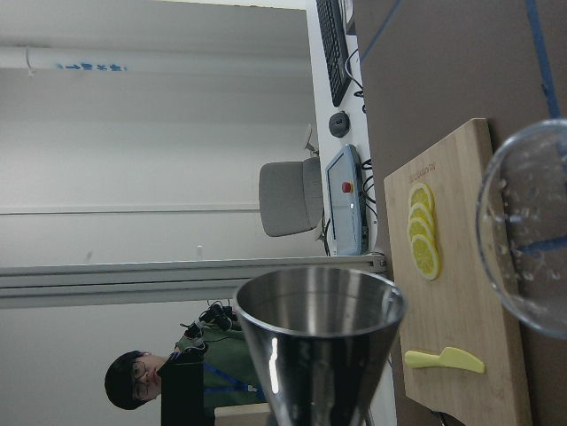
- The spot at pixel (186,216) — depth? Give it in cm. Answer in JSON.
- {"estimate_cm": 260.1}
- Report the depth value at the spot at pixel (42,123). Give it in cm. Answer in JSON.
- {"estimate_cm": 258.2}
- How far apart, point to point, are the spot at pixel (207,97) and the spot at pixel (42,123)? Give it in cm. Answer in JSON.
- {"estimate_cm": 104.4}
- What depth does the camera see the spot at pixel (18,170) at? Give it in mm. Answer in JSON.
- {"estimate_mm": 2504}
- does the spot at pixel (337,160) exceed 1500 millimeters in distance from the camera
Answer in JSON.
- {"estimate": false}
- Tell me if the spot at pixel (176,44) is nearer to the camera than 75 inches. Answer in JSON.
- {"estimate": false}
